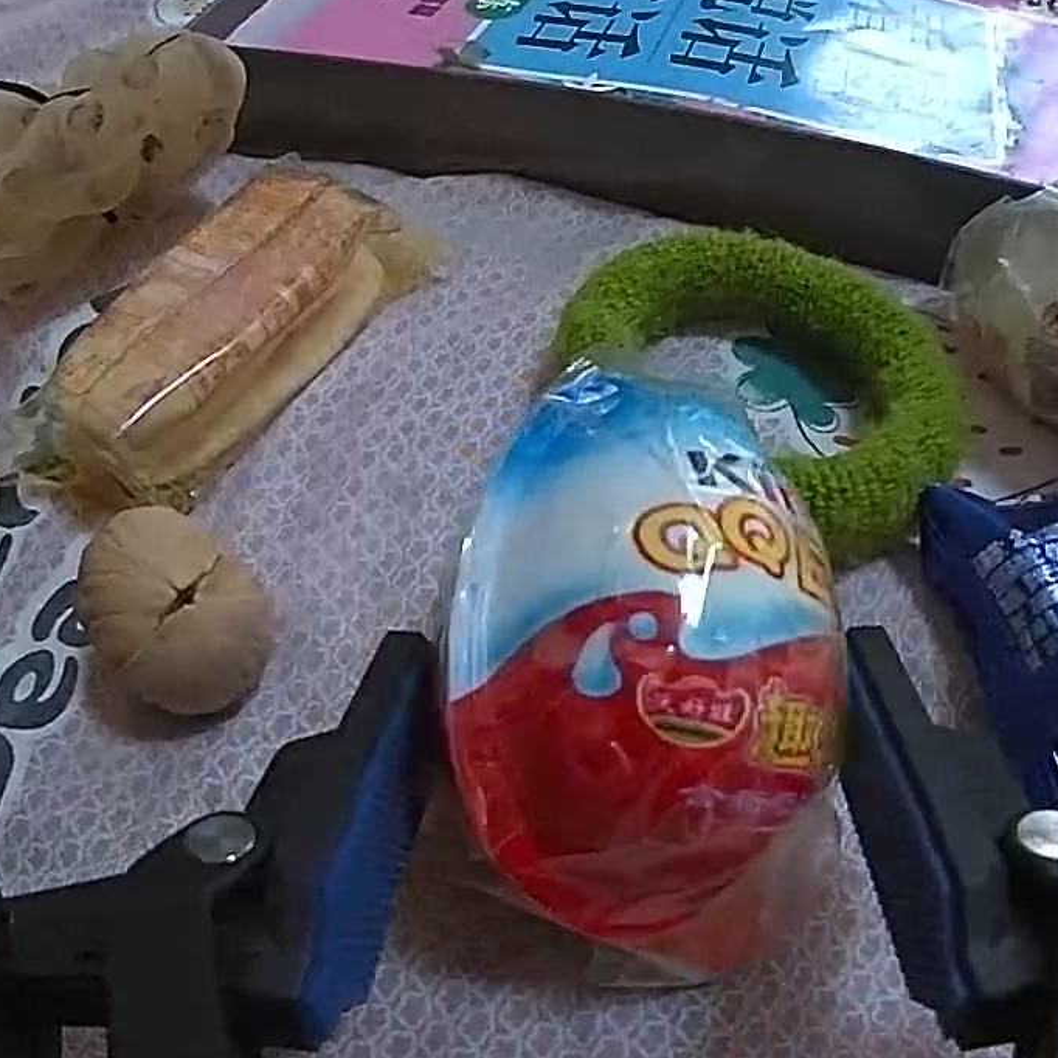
What is the larger object in real life, the walnut seen at (177, 611) or the egg-shaped snack pack seen at (650, 643)? egg-shaped snack pack
Which direction must the wrapped wafer pack seen at (247, 332) be moved, horizontally, to be centred in the photograph? right
To get to the wrapped wafer pack seen at (247, 332) in this view, which way must the egg-shaped snack pack seen at (650, 643) slide, left or right? left
Taking the walnut seen at (177, 611) as the reference point, is the egg-shaped snack pack seen at (650, 643) to the right or to the left in the picture? right
Imagine sliding the shallow dark box seen at (650, 162) to where the wrapped wafer pack seen at (247, 332) is: how far left/right, up/down and forward/back does it go, by the camera's axes? Use centimetres. Use signs: + is right and up and forward. (-7.5, -4.4, -5.6)
